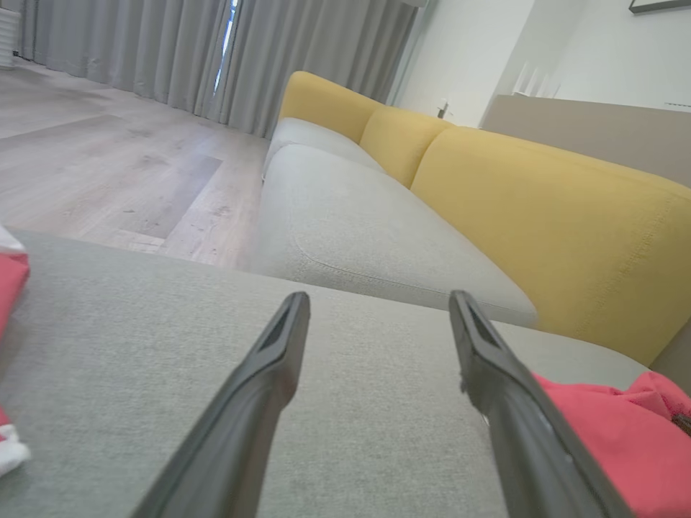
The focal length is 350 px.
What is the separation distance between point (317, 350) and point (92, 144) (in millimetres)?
1911

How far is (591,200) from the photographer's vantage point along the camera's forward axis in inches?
28.49

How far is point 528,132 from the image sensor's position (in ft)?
4.731

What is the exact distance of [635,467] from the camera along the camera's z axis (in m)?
0.209

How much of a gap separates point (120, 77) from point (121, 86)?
7.3 centimetres

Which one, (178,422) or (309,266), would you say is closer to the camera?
(178,422)

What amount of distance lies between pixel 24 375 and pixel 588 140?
57.52 inches

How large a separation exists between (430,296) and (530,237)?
0.418 m

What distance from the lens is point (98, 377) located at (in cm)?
19.9

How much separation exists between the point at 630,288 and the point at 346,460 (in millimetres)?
717

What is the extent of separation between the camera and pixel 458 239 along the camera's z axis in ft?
2.969

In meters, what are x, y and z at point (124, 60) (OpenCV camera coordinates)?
(-1.817, -1.646, 3.062)

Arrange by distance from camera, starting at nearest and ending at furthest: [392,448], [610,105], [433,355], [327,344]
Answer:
[392,448] → [327,344] → [433,355] → [610,105]

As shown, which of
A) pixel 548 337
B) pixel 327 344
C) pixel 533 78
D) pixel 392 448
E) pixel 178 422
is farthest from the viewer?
pixel 533 78

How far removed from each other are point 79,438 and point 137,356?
59 mm

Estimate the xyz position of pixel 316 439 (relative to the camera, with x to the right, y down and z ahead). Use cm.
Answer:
(-1.7, 10.6, 20.1)

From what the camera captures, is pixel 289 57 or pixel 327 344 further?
pixel 289 57

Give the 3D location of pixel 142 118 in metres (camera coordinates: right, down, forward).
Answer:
(-1.358, -0.947, 2.498)

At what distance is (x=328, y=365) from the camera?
0.264m

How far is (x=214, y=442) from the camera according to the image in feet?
0.208

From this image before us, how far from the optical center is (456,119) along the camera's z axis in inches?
80.05

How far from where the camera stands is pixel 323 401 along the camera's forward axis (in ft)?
0.752

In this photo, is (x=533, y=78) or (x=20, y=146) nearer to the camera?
(x=20, y=146)
